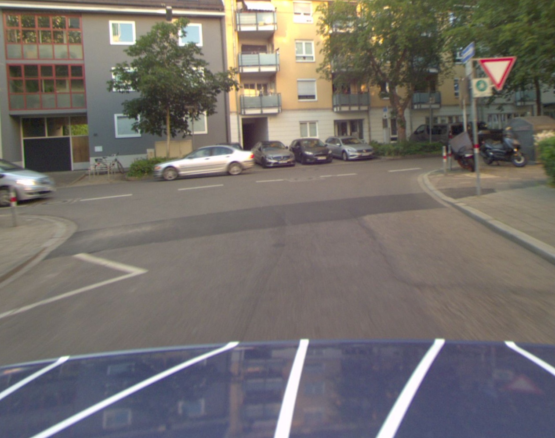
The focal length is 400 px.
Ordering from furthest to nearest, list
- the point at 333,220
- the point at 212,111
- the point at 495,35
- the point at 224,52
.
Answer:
the point at 224,52, the point at 212,111, the point at 495,35, the point at 333,220

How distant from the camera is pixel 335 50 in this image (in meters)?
23.4

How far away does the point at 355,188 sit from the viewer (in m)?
11.9

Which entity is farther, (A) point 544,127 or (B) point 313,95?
(B) point 313,95

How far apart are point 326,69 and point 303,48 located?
385 centimetres

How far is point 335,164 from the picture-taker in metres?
21.2

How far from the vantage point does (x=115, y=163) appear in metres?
22.7

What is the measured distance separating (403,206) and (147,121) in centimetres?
1553

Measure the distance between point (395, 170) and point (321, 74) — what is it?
46.6 ft

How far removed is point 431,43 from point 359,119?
27.7ft

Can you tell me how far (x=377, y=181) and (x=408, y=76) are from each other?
54.0ft

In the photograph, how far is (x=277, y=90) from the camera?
27.2m

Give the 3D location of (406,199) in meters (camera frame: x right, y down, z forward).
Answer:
(3.21, -0.46, 9.80)

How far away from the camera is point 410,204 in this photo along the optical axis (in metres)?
9.07

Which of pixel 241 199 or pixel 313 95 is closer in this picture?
pixel 241 199

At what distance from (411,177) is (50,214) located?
1118 cm

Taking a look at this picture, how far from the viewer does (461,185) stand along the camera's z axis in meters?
10.9

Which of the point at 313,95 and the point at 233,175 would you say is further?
the point at 313,95

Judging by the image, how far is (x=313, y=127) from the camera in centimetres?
2840

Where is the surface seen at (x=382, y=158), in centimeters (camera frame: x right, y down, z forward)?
(630, -354, 2304)

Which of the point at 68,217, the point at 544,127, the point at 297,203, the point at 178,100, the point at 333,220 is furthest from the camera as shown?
the point at 178,100

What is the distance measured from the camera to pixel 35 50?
23.2 metres

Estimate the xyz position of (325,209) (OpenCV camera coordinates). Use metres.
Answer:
(1.11, -0.23, 8.98)
